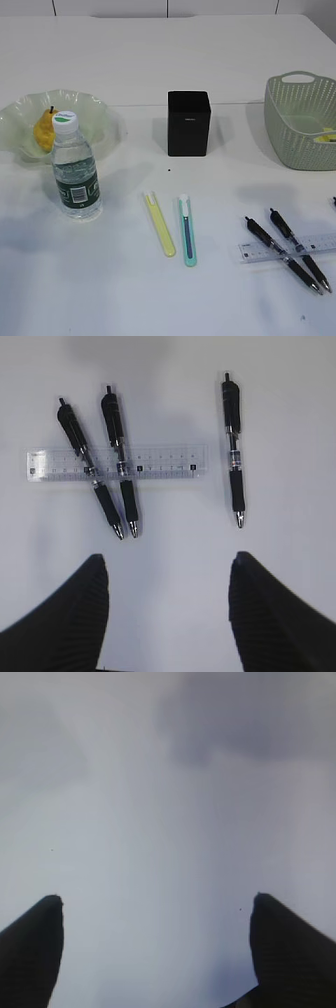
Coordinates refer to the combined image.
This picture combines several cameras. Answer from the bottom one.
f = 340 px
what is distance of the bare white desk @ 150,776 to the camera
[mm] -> That's 253 millimeters.
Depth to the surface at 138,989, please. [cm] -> I'd say 29.1 centimeters.
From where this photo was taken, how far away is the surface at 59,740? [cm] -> Close to 24.2 centimeters.
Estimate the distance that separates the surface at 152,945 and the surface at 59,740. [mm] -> It's about 175 millimeters.
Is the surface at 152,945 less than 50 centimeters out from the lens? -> yes
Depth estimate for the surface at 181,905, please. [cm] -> 27.9 centimeters from the camera.
